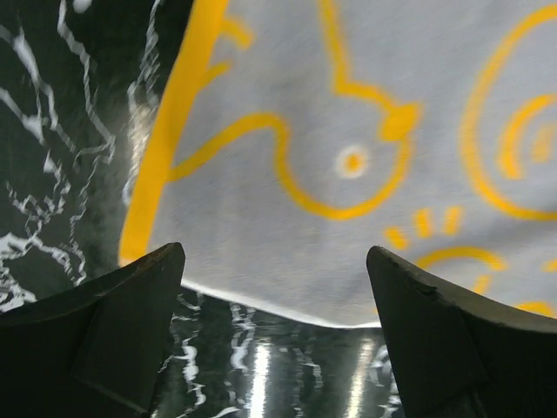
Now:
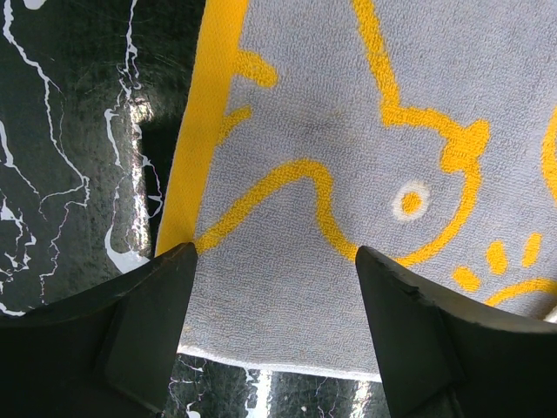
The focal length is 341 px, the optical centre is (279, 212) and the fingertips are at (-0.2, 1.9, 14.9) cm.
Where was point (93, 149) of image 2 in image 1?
[119, 116]
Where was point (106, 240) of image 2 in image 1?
[124, 191]
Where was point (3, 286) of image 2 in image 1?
[41, 226]
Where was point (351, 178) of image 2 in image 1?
[305, 133]
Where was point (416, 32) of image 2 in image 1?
[366, 22]
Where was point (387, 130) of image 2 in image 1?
[338, 97]
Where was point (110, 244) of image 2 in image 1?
[126, 194]
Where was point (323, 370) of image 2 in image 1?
[268, 305]
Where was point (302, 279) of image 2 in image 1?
[257, 216]
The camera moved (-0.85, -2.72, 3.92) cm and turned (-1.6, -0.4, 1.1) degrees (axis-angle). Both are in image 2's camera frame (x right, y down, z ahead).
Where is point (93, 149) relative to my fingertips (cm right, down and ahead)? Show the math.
Same point in image 1: (119, 116)
Lens distortion: small
With the camera's turn undone = (119, 116) rotated by (1.6, 0.4, -1.1) degrees = (119, 109)
Parallax in y = 109 - 149 = -40 px
Pixels from centre = 109 - 212 = -103 px
Depth = (focal length · move down - pixels from centre · move ahead) / parallax = (341 · (-2.72) - (-103) · 3.92) / (-40) = (-927.52 - (-403.76)) / (-40) = -523.76 / (-40) = 13.1 cm
Right of the camera = (x - centre x) · depth / focal length = (93 - 279) · 13.1 / 341 = -7.1 cm
Down from the camera = (y - centre y) · depth / focal length = (149 - 212) · 13.1 / 341 = -2.4 cm
From the fingertips = (right, down, depth) - fingertips = (-7.1, -2.4, 13.1) - (-0.2, 1.9, 14.9) = (-6.9, -4.3, -1.8) cm
If I closed now, would that point be between the fingertips? no
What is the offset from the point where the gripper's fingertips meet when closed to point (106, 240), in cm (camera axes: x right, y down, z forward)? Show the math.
Same point in image 1: (124, 191)
Lens distortion: small
With the camera's turn undone = (124, 191) rotated by (1.6, 0.4, -1.1) degrees = (126, 184)
Parallax in y = 184 - 240 = -56 px
Pixels from centre = 184 - 212 = -28 px
Depth = (focal length · move down - pixels from centre · move ahead) / parallax = (341 · (-2.72) - (-28) · 3.92) / (-56) = (-927.52 - (-109.76)) / (-56) = -817.76 / (-56) = 14.6 cm
Right of the camera = (x - centre x) · depth / focal length = (106 - 279) · 14.6 / 341 = -7.4 cm
Down from the camera = (y - centre y) · depth / focal length = (240 - 212) · 14.6 / 341 = 1.2 cm
From the fingertips = (right, down, depth) - fingertips = (-7.4, 1.2, 14.6) - (-0.2, 1.9, 14.9) = (-7.2, -0.7, -0.3) cm
If I closed now, would that point be between the fingertips? no
